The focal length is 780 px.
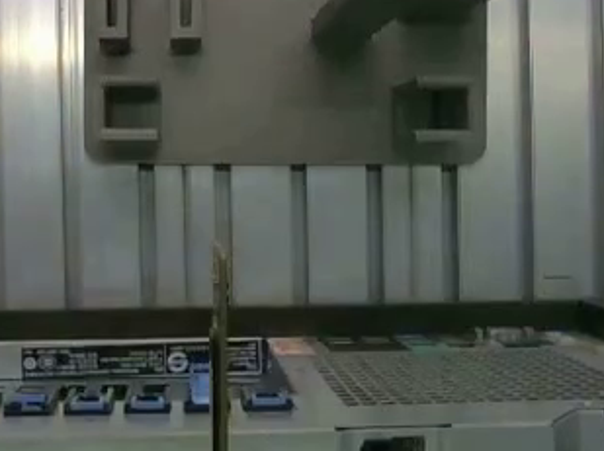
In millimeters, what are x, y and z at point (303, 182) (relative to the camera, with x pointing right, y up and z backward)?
(0, 23, -414)

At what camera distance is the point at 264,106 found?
1.312 feet

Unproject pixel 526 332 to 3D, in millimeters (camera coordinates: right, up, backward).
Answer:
(107, -52, -400)

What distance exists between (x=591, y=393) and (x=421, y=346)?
9.3 cm

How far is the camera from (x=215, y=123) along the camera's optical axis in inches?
15.61

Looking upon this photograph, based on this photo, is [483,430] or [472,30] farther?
[472,30]

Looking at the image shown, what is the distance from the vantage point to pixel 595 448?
273mm

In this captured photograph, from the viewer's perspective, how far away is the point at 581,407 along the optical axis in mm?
274

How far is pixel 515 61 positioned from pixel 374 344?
16.9 cm

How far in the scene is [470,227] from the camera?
425 millimetres

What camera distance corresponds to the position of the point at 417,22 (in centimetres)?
41.0

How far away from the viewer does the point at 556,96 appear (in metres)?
0.430

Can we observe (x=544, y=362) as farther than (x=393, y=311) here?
No

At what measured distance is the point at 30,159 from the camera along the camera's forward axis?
38.7 centimetres

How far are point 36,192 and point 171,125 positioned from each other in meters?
0.079

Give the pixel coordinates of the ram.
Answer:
[217, 354]

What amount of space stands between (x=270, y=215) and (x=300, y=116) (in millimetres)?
54
